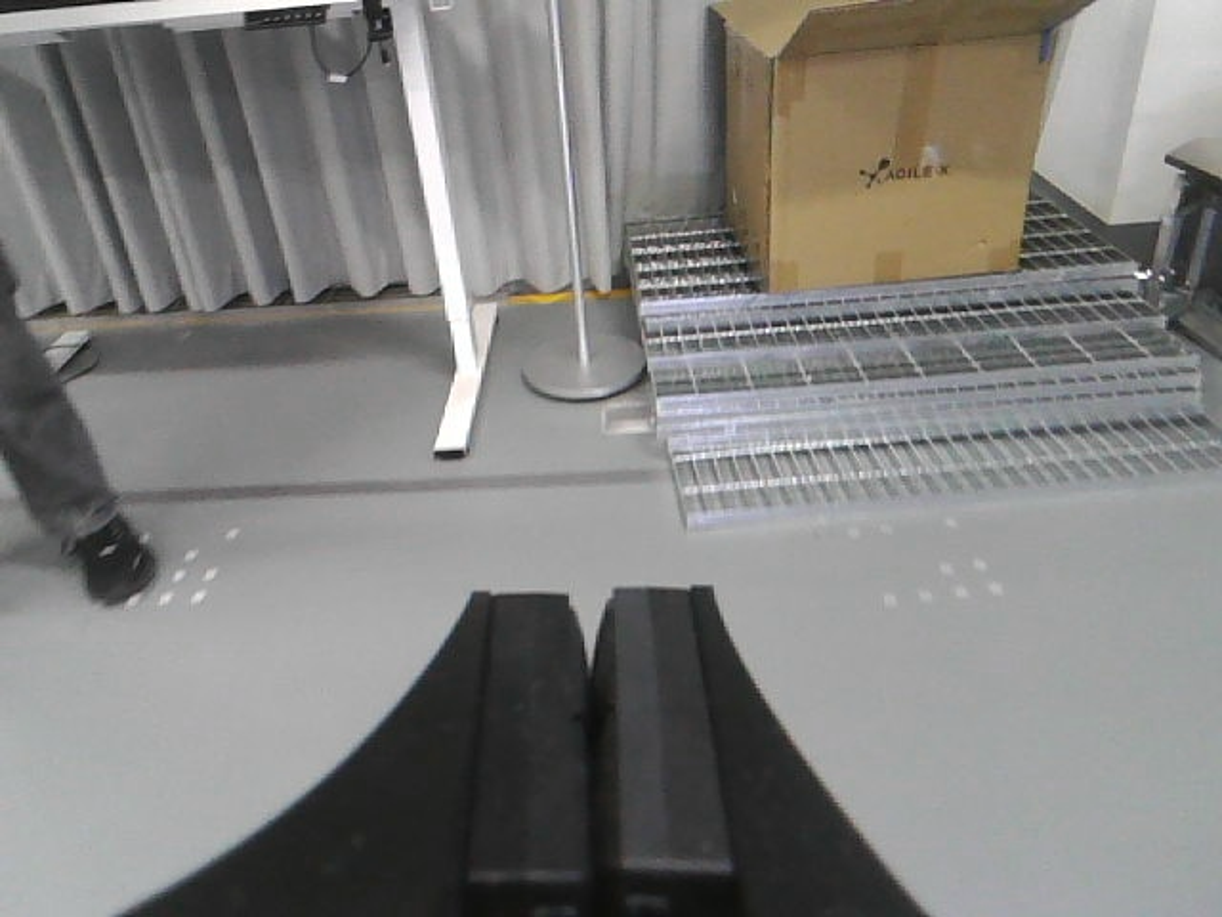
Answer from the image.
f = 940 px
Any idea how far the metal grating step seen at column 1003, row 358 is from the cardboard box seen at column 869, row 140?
approx 46.2 cm
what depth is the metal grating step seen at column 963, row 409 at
Roughly 168.1 cm.
